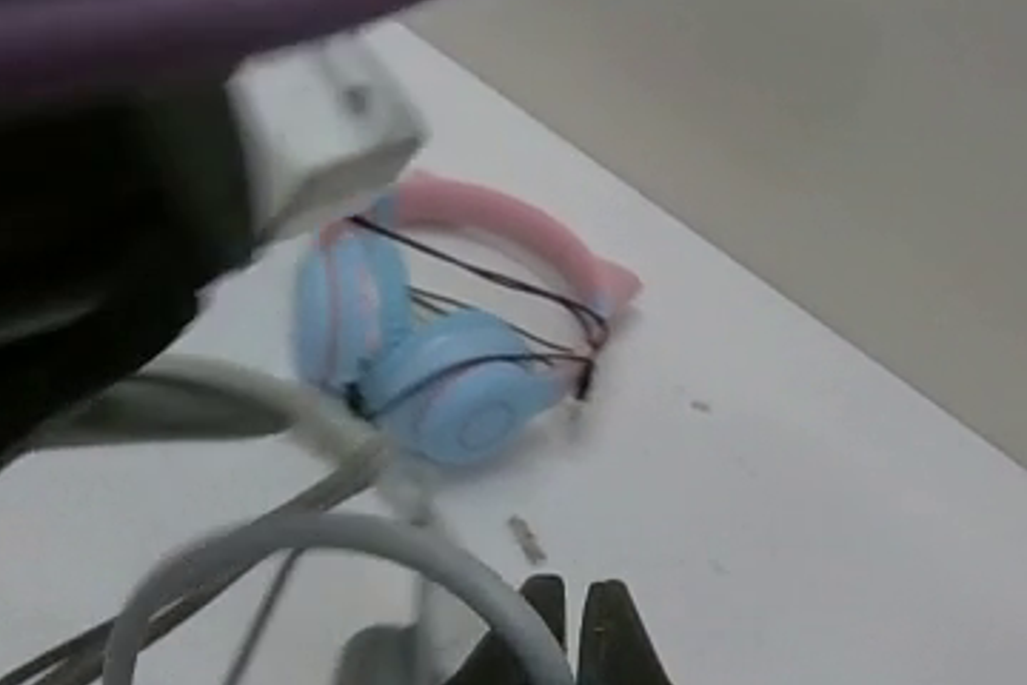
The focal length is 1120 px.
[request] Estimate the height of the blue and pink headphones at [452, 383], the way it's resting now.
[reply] It stands 7.6 centimetres high.
